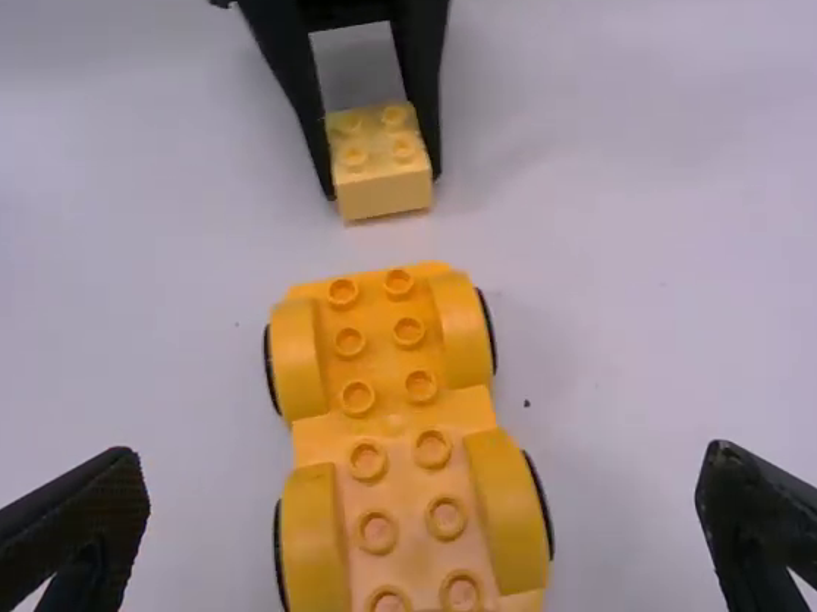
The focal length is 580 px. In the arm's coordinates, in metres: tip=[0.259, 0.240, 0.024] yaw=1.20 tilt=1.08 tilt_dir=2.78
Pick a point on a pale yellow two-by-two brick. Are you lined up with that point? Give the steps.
Pale yellow two-by-two brick: pixel (385, 194)
Going straight down, the gripper lands at: (424, 530)
Gap right in the image ≈ -0.012 m
Gap up in the image ≈ 0.108 m
Image right, in the arm's axes = (cos(yaw), sin(yaw)) = (cos(1.20), sin(1.20)) = (0.362, 0.932)
Image up, in the arm's axes = (-sin(yaw), cos(yaw)) = (-0.932, 0.362)
Move = gap right × image right + gap up × image up = -0.012 × (0.362, 0.932) + 0.108 × (-0.932, 0.362) = (-0.105, 0.028) m
Goal = tip + move = (0.259, 0.240) + (-0.105, 0.028) = (0.154, 0.268) m
Distance to move = √((-0.105)² + 0.028²) = 0.109 m
Lined up (within 0.02 m)? 0.109 ≥ 0.02, so no
